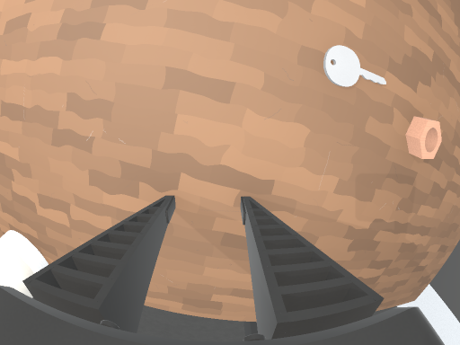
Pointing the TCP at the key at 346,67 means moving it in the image up.
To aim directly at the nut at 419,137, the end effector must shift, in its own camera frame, up.
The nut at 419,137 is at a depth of 0.115 metres.
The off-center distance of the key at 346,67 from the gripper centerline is 0.089 metres to the right.
